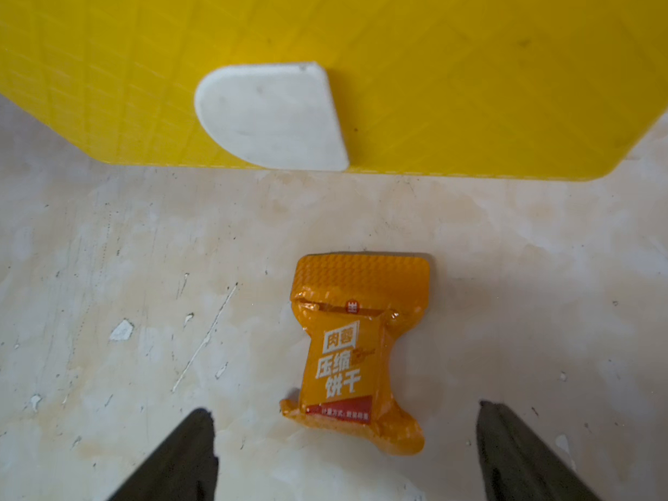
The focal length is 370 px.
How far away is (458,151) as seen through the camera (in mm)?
97

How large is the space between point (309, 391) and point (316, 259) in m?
0.064

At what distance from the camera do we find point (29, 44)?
0.091 m

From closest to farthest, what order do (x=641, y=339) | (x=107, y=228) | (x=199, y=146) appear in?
1. (x=199, y=146)
2. (x=641, y=339)
3. (x=107, y=228)

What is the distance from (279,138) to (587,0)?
2.76 inches

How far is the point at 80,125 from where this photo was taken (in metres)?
0.120

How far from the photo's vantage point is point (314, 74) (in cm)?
7.7

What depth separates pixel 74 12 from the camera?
80 mm

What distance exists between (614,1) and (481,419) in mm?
91

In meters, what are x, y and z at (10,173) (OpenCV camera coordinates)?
(-0.243, -0.054, 0.281)

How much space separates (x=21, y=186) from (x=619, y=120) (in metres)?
0.352

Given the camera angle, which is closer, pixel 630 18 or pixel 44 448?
pixel 630 18

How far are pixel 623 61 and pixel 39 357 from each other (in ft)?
0.944

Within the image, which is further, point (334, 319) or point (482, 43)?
point (334, 319)

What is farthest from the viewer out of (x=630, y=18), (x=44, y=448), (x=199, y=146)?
(x=44, y=448)

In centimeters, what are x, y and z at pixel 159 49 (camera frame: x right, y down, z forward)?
(-4.1, -4.4, 8.5)

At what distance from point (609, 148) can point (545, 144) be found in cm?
1.5

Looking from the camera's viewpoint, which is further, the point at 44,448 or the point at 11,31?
the point at 44,448

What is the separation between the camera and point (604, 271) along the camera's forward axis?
16.9cm

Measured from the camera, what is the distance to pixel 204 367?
0.650ft

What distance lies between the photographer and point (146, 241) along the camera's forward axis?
0.764 feet

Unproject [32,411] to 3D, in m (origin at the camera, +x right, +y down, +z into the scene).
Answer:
(-0.163, 0.080, 0.211)

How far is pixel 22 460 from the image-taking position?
20.3 cm
